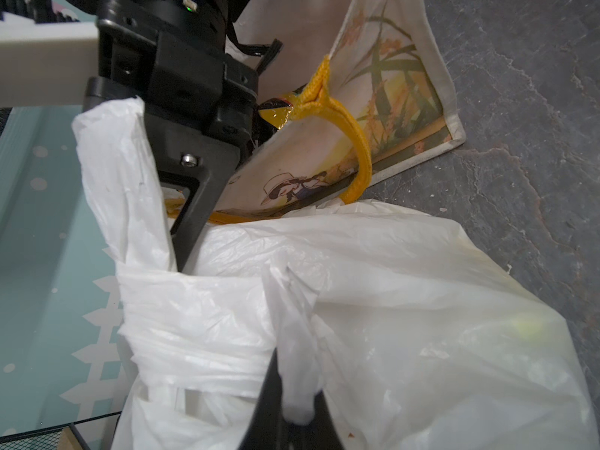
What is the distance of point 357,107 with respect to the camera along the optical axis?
0.208 metres

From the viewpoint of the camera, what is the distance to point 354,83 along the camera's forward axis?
0.187 m

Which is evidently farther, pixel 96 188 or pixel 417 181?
pixel 417 181

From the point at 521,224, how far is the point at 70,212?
691 mm

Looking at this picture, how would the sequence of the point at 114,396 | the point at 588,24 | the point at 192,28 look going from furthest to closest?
1. the point at 114,396
2. the point at 588,24
3. the point at 192,28

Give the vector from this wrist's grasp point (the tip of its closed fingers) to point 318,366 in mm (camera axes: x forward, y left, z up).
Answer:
(-19, -9, 9)

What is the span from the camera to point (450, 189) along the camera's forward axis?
0.273 metres

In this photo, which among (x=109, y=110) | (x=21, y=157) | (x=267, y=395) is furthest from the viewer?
(x=21, y=157)

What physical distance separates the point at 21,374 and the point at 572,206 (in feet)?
2.433

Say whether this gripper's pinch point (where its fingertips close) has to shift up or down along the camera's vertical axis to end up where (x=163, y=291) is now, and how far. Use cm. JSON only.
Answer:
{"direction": "up", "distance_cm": 2.3}

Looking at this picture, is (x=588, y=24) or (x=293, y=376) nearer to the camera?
(x=293, y=376)

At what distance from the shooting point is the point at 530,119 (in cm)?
24.6

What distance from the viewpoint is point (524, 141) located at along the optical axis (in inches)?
9.64

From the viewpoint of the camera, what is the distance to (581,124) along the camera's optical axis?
0.223m

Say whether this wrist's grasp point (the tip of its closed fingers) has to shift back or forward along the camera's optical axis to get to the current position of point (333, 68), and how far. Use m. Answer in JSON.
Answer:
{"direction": "forward", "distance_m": 0.046}

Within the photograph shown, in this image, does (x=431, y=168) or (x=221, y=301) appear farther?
(x=431, y=168)

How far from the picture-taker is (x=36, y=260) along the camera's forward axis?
0.430 meters

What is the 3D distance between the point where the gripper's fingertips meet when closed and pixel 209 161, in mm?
92

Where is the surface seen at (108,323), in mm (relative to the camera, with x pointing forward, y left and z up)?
(497, 383, -183)

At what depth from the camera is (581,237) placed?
0.679 feet

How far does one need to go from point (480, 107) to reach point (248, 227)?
28.9cm

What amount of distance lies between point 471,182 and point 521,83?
0.106 meters

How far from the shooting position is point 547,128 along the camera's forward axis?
0.776 ft

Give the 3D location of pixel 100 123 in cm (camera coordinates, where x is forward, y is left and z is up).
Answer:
(9.3, 7.7, 3.7)

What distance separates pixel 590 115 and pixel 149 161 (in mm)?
340

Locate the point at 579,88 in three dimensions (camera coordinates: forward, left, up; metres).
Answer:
(0.230, -0.251, 0.115)

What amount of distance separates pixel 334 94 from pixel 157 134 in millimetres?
113
